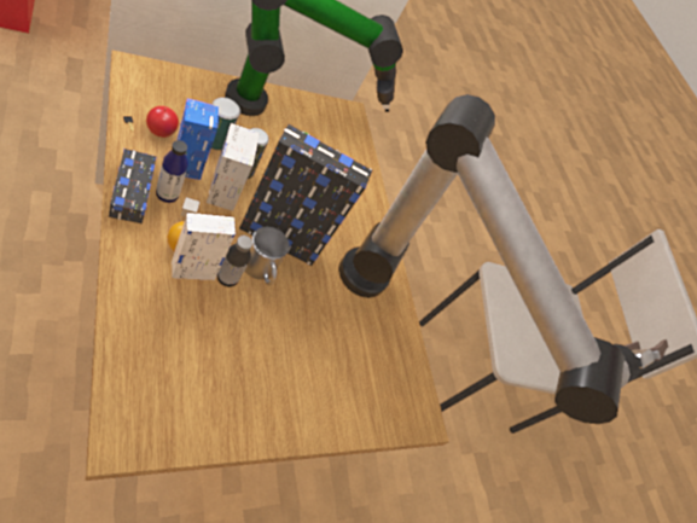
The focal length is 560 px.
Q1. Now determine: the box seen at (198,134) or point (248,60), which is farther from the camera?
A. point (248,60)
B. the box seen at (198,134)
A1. A

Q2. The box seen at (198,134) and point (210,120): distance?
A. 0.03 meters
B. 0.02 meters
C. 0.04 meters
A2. C

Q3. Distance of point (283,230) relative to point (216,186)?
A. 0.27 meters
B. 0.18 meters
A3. B

